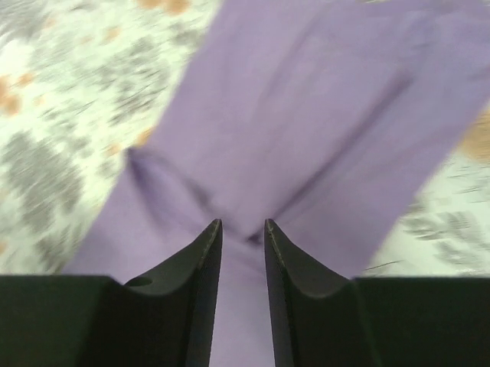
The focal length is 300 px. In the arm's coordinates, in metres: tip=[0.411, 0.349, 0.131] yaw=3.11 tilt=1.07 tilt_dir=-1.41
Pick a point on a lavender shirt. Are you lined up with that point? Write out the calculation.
Lavender shirt: pixel (315, 110)
Where the gripper would land if lowered straight down: (288, 230)
Gap right in the image ≈ 0.027 m
Gap up in the image ≈ 0.103 m
Image right, in the arm's axes = (cos(yaw), sin(yaw)) = (cos(3.11), sin(3.11)) = (-1.000, 0.032)
Image up, in the arm's axes = (-sin(yaw), cos(yaw)) = (-0.032, -1.000)
Move = gap right × image right + gap up × image up = 0.027 × (-1.000, 0.032) + 0.103 × (-0.032, -1.000) = (-0.030, -0.102) m
New position = tip + move = (0.411, 0.349) + (-0.030, -0.102) = (0.381, 0.247) m
Distance to move = √((-0.030)² + (-0.102)²) = 0.106 m
Lined up (within 0.02 m)? 0.106 ≥ 0.02, so no
